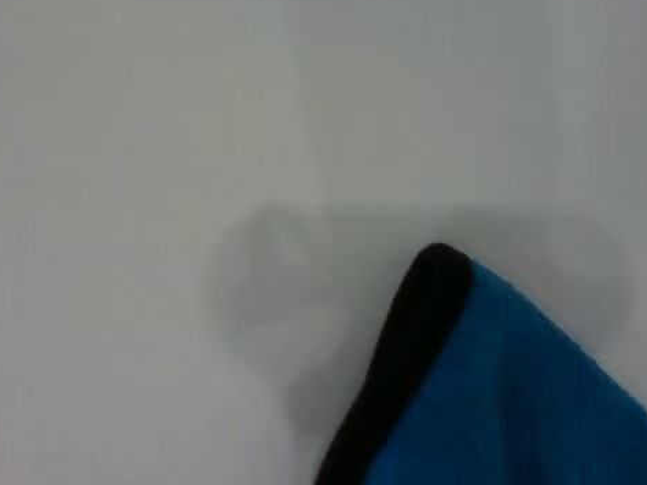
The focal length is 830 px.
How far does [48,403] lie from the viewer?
17.5 centimetres

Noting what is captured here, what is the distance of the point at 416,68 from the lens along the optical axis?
0.208 metres

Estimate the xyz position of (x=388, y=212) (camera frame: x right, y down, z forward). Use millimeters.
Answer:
(16, -7, 206)

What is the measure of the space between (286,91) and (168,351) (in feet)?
0.215

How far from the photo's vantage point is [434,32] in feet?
0.688

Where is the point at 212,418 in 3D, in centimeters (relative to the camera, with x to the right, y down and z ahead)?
(-2.5, 4.0, 18.9)

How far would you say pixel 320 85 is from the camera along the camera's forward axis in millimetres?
198

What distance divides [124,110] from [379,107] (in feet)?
0.204

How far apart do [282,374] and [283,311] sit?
0.015 m

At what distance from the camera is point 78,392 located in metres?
0.177

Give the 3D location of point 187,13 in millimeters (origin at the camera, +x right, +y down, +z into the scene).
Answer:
(-30, -51, 184)

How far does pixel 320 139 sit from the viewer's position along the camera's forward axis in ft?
0.649

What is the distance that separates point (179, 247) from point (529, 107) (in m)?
0.102

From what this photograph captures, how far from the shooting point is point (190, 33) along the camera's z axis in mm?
185

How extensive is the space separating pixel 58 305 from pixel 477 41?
0.401 ft

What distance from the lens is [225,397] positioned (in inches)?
7.49

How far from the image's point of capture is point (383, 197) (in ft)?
0.673
